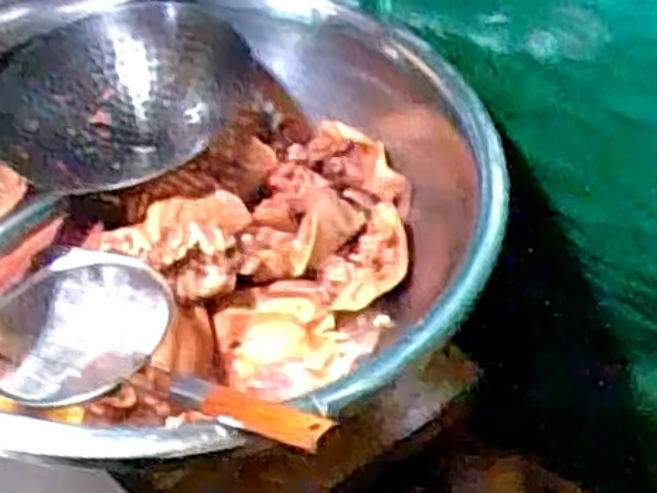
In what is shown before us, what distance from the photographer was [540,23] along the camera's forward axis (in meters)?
0.983

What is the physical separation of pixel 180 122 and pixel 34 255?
284 millimetres

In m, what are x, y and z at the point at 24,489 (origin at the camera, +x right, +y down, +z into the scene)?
(-0.300, 0.240, 0.927)

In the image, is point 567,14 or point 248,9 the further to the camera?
point 248,9

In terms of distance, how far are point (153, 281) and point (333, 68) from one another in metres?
0.392

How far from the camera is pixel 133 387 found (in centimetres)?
86.3

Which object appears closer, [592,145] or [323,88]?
[592,145]

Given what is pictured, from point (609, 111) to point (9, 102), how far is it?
0.704m

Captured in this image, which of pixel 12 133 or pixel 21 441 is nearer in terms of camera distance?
pixel 21 441

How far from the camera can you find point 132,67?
1.194 metres

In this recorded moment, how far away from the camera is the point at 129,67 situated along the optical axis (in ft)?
3.916

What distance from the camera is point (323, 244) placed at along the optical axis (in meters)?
1.024

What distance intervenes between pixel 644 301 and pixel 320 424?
55.7 centimetres

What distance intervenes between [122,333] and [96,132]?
1.160 ft

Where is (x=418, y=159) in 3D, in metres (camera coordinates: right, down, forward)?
(0.114, -0.110, 1.171)

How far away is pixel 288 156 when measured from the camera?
1.119 meters

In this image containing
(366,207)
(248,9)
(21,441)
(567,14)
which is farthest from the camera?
(248,9)

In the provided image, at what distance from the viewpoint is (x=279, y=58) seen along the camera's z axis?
46.58 inches

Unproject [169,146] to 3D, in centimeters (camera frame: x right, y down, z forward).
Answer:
(-19.5, -12.3, 114.5)

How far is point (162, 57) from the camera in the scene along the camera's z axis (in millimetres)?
1190

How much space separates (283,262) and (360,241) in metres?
0.095

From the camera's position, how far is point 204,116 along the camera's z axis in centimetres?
116.3

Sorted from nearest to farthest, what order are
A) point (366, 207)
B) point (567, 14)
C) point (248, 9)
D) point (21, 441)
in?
point (21, 441), point (567, 14), point (366, 207), point (248, 9)
